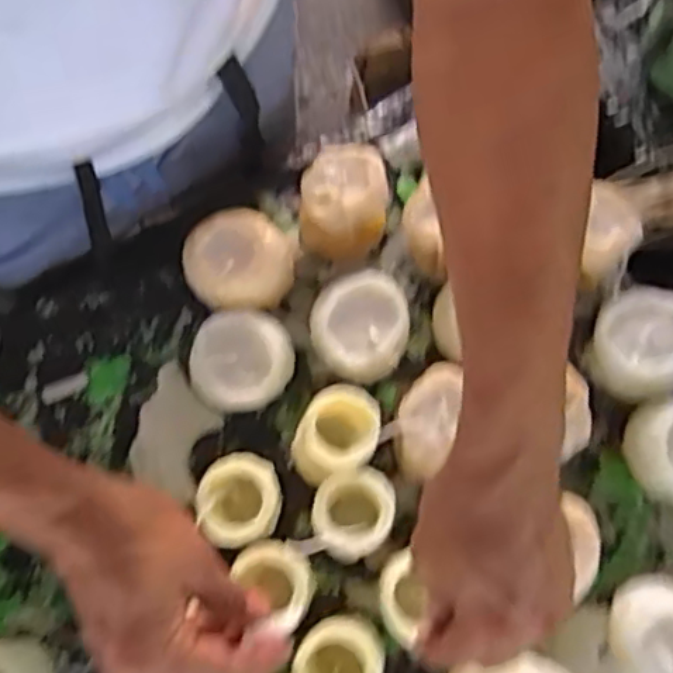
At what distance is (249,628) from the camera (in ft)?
1.488

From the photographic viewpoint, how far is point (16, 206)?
1.987 ft

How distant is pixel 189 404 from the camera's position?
66.1cm

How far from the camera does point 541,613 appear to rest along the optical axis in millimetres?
415

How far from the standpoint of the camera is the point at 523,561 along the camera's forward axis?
413mm

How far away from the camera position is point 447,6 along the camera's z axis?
1.315 ft

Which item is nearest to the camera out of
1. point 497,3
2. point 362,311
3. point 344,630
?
point 497,3

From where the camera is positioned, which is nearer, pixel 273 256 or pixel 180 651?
pixel 180 651

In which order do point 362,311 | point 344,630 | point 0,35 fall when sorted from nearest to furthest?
1. point 0,35
2. point 344,630
3. point 362,311

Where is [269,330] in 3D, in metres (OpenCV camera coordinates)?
(-0.052, -0.006, 0.619)

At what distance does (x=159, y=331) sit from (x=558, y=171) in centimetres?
38.9

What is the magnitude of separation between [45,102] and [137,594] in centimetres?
23.8

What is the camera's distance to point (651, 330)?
623mm

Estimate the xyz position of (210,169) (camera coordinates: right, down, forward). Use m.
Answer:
(-0.109, -0.144, 0.681)

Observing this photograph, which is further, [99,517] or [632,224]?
[632,224]

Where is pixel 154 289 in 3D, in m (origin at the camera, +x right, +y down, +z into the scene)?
(-0.158, -0.042, 0.690)

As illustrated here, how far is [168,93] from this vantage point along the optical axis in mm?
412

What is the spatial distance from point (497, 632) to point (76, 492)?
0.218 metres

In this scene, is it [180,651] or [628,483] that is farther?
[628,483]

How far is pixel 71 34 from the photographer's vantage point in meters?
0.322

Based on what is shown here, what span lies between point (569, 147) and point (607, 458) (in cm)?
34.3

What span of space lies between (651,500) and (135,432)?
1.333ft

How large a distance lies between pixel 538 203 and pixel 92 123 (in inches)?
9.09
